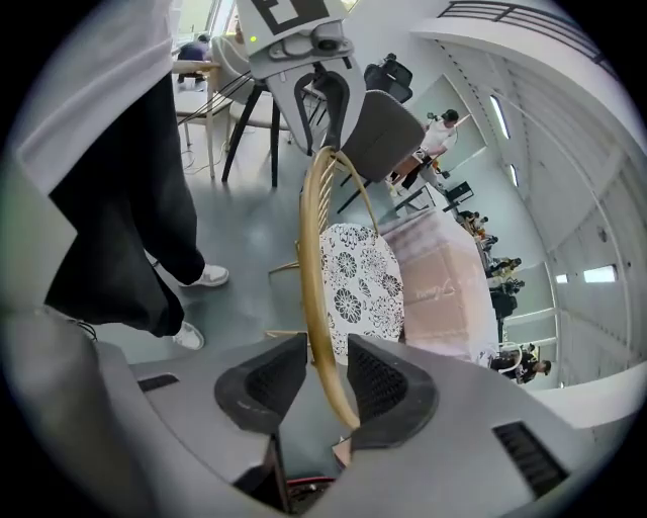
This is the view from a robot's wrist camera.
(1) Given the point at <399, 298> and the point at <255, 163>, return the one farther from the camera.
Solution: Of the point at <399, 298> and the point at <255, 163>, the more remote from the camera is the point at <255, 163>.
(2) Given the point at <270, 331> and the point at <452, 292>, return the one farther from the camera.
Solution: Of the point at <270, 331> and the point at <452, 292>, the more remote from the camera is the point at <270, 331>.
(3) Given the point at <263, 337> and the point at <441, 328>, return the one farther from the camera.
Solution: Of the point at <263, 337> and the point at <441, 328>, the more remote from the camera is the point at <263, 337>.
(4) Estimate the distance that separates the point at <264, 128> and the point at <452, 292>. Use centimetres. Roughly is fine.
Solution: The vector from the point at <264, 128> to the point at <452, 292> has a length of 179cm.
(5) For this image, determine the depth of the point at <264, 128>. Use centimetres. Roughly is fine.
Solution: From the viewpoint of this photo, the point at <264, 128> is 110cm away.
